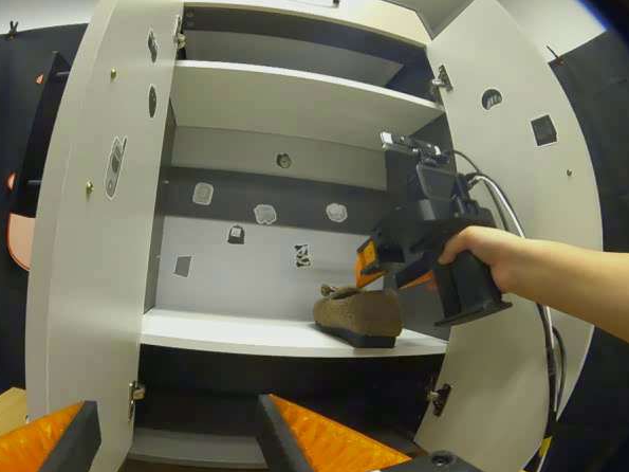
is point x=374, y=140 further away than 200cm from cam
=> no
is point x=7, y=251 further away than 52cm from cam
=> yes
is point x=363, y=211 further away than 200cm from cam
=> no
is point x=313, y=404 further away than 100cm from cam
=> no
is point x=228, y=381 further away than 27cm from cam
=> yes
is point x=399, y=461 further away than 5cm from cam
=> yes
